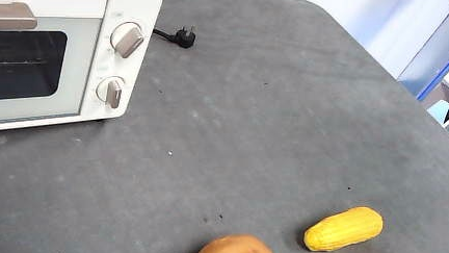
Q: how wide would u say the corn seen at (355, 226) is
Measure in cm. Digits only.
A: 4.2
